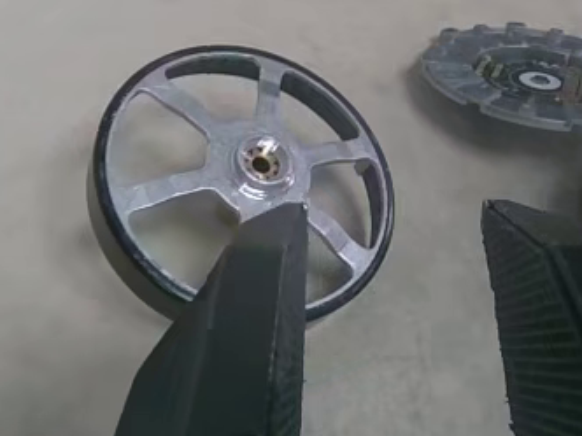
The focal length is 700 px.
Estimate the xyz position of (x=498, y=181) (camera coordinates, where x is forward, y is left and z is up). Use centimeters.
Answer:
(23.3, -7.1, 1.3)

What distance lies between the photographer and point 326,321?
0.18 meters

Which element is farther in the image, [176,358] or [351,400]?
[351,400]

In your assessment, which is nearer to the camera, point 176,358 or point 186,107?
point 176,358

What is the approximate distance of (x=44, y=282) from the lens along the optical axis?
0.564 feet

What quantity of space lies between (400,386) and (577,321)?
11.2 cm

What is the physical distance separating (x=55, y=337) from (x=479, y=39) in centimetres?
18.8

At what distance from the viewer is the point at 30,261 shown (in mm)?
175

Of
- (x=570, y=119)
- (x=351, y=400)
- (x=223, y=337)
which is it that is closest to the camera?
(x=223, y=337)

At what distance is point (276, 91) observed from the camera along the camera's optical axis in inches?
7.46

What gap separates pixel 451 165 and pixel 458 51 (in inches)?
1.99

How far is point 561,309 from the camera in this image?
0.234 feet

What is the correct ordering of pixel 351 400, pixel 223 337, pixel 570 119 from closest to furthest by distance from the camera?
pixel 223 337, pixel 351 400, pixel 570 119

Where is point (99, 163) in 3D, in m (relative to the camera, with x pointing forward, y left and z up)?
(0.161, 0.044, 0.013)

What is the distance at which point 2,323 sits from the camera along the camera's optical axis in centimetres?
16.3

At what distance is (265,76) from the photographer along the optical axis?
191 millimetres

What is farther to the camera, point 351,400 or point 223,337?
point 351,400

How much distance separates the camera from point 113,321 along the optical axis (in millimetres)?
169

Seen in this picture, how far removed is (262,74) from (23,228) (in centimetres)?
7.5

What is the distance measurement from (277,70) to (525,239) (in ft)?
0.40

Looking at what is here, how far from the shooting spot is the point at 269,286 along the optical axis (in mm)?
77

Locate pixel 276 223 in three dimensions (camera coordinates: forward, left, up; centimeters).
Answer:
(9.4, 0.2, -0.1)
